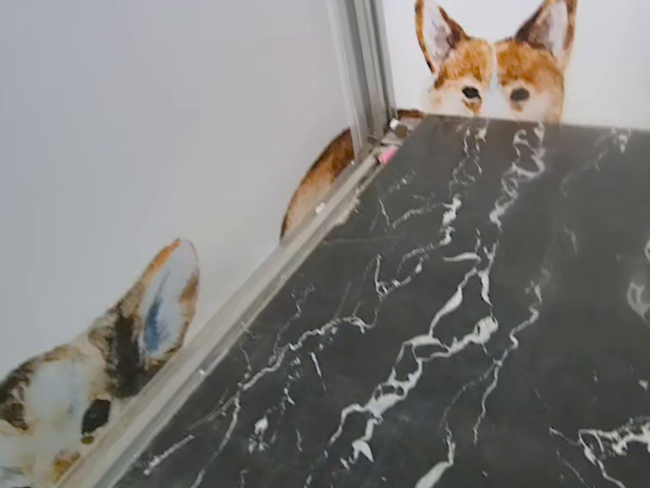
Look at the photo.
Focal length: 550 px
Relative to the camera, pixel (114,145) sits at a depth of 33.0 cm.
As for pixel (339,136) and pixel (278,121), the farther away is pixel (339,136).
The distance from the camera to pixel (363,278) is 36.5 cm.
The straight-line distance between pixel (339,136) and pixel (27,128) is 29.8 cm.
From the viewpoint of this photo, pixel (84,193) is 31.7 cm away.
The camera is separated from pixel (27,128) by 28.6 cm.
